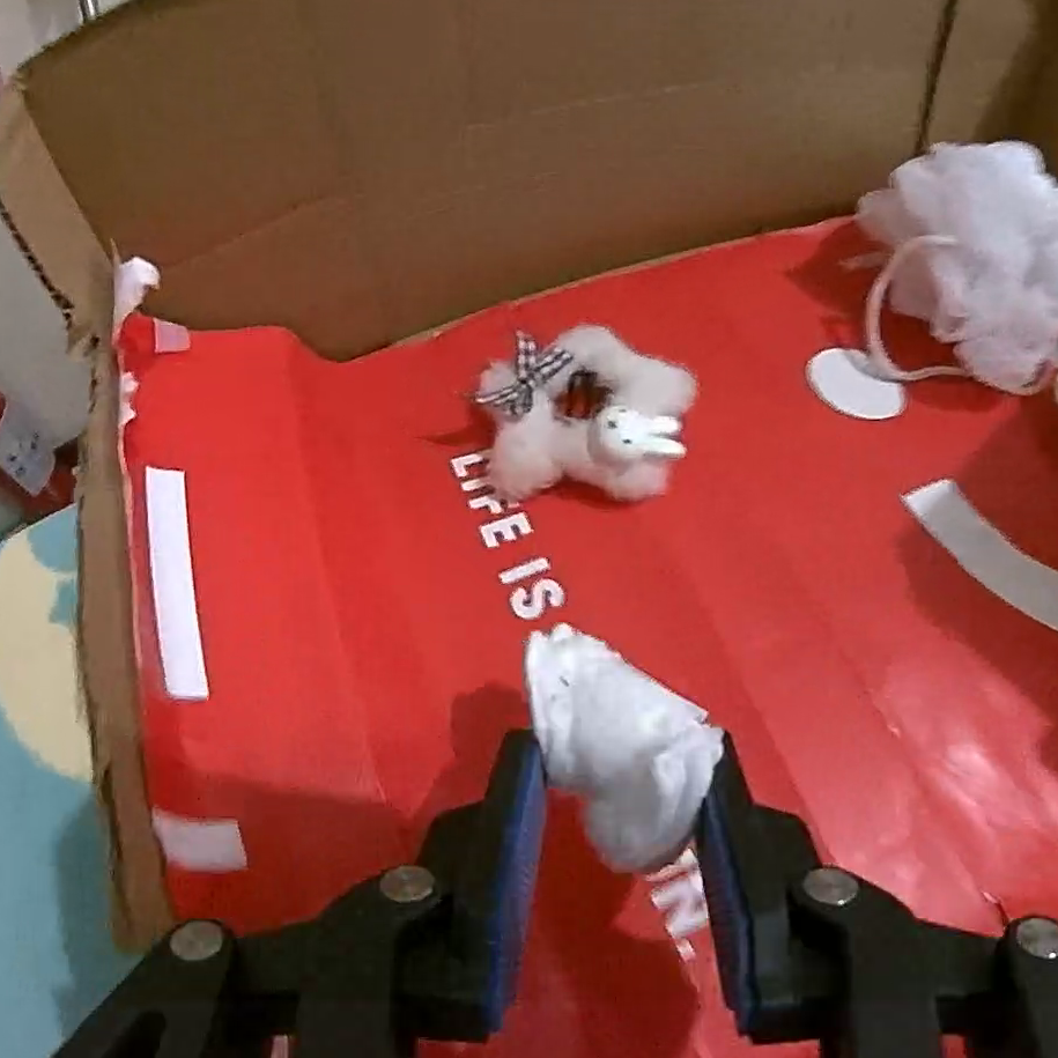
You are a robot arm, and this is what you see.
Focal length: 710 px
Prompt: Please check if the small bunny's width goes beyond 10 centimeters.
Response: no

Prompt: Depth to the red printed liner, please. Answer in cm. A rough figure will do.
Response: about 16 centimeters

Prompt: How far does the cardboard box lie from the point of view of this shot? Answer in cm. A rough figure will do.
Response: about 17 centimeters

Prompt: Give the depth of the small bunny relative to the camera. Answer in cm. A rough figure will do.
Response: about 18 centimeters

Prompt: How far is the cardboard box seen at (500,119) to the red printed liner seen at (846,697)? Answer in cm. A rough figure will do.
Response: about 18 centimeters

